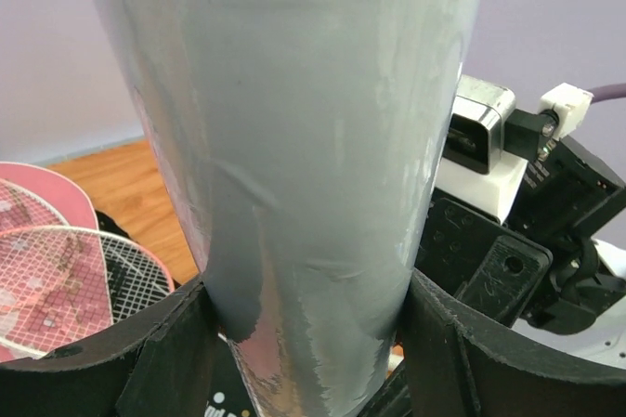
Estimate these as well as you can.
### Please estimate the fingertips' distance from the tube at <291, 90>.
About 9.9 cm.

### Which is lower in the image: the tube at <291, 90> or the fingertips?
The fingertips.

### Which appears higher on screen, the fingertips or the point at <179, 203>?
The point at <179, 203>.

